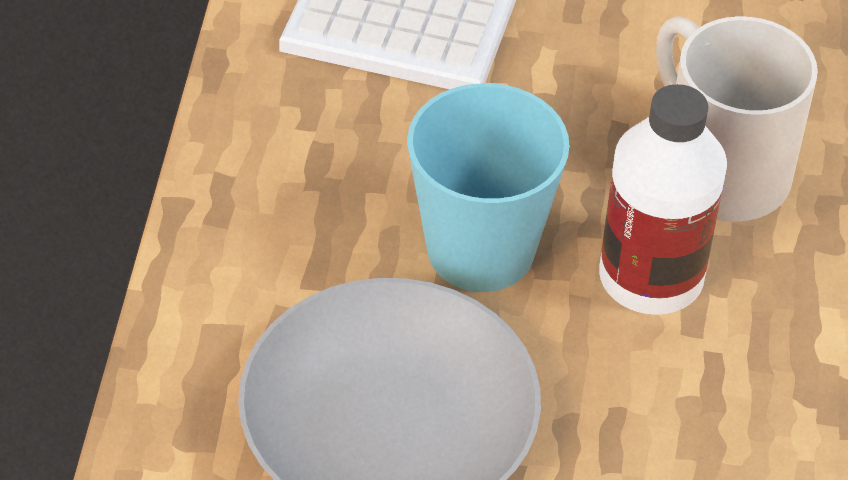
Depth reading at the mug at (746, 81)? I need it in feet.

around 4.2 feet

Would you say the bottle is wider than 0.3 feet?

no

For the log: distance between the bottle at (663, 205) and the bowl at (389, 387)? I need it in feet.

around 0.6 feet

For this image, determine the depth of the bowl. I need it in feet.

around 3.9 feet

